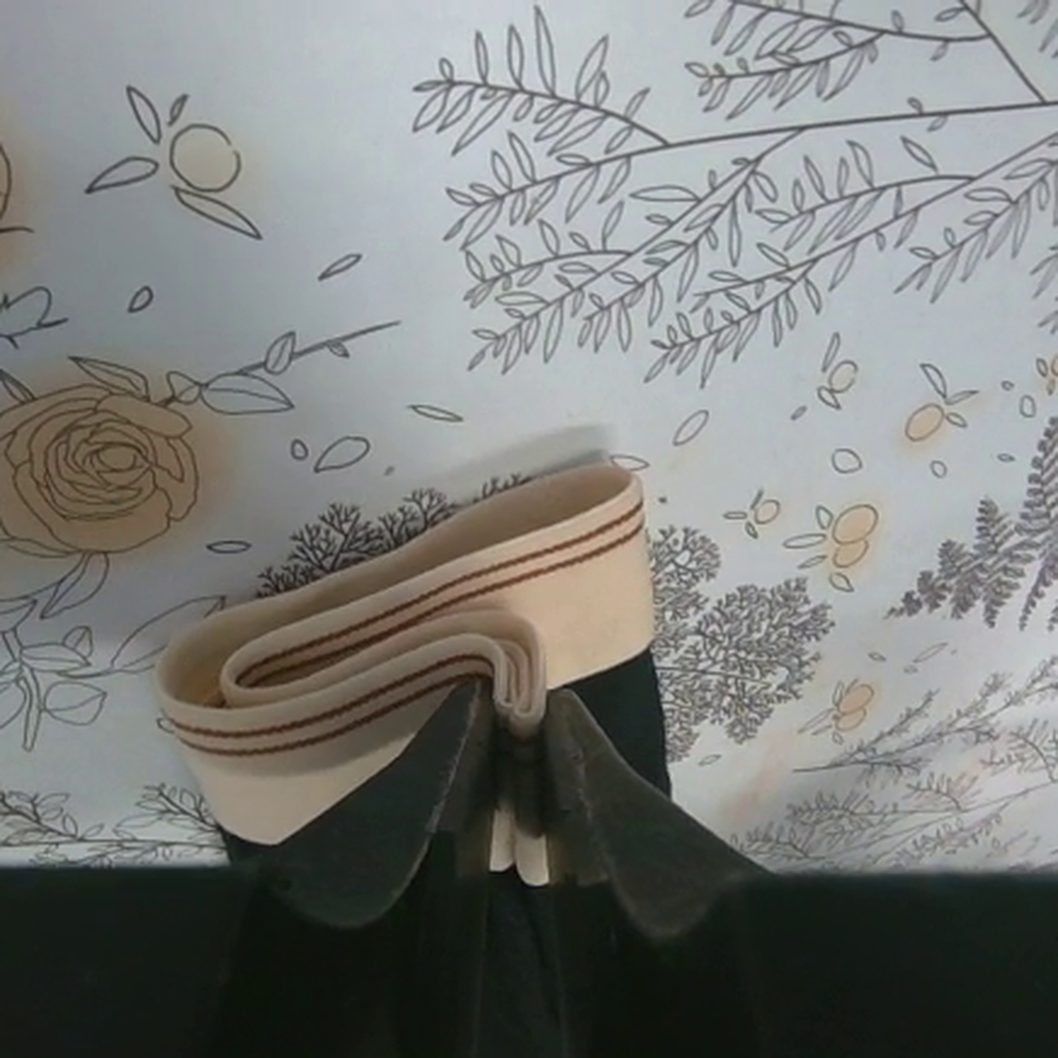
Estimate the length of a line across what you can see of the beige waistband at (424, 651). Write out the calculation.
Real size ≈ 8.1 cm
Endpoints: (183, 754), (645, 558)
Apparent size = √((645 - 183)² + (754 - 558)²) = 502 px
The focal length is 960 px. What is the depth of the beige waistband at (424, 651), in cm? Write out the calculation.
Distance from the camera = focal length · real size / apparent size = 960 · 8.1 / 502 = 15.5 cm
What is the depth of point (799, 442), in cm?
17.4
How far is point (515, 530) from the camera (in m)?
0.157
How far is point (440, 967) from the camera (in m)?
0.078
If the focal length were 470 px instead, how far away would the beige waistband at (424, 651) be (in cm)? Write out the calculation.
Distance from the camera = focal length · real size / apparent size = 470 · 8.1 / 502 = 7.6 cm
